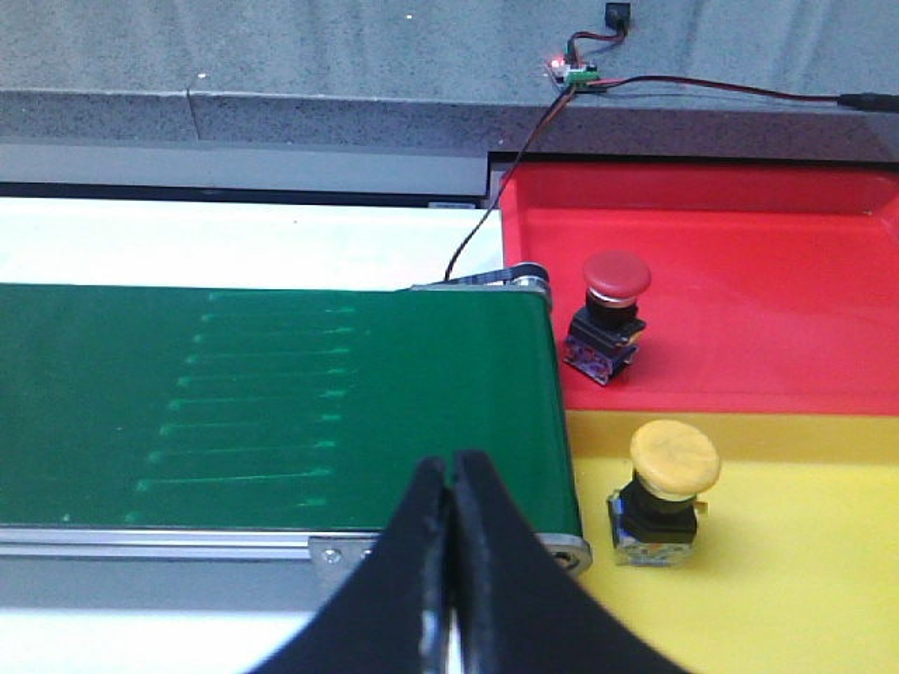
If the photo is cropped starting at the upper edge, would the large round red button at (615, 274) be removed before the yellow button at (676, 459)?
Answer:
Yes
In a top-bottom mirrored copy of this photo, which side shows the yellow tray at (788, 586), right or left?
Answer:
Right
